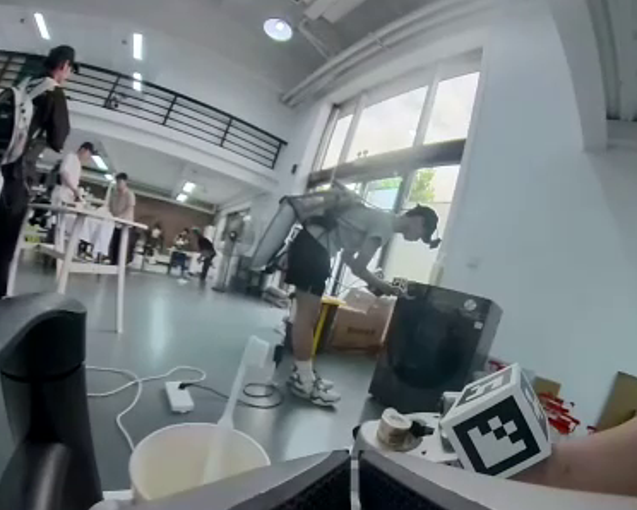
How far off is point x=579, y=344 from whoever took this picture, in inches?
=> 47.8 inches.
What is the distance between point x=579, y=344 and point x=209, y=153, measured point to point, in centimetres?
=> 649.6 centimetres.
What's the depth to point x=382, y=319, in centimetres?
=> 268.6 centimetres.
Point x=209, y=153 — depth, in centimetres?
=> 545.0 centimetres.
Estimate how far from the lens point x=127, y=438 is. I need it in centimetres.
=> 66.9 centimetres.
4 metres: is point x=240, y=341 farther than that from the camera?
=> No.
